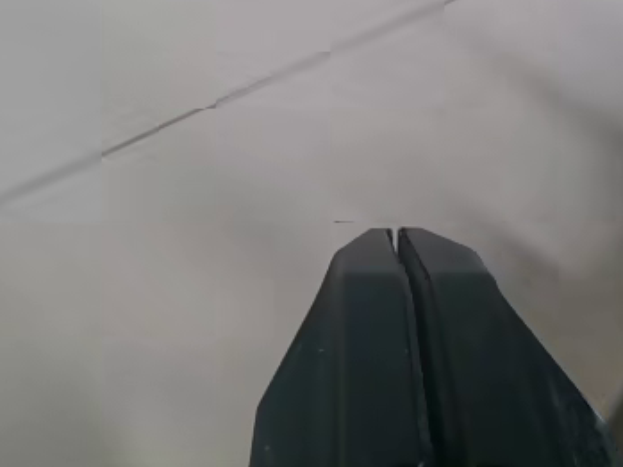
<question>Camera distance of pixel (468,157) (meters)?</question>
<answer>0.218 meters, roughly.</answer>
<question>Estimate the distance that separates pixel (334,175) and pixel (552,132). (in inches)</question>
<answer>Straight line: 3.2 inches.</answer>
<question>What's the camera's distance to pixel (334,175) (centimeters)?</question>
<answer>20.3 centimeters or so.</answer>
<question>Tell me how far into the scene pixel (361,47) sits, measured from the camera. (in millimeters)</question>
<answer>It's about 248 millimeters away.</answer>
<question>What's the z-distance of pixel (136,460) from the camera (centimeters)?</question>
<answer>Around 13.7 centimeters.</answer>
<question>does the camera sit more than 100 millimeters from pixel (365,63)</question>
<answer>Yes</answer>
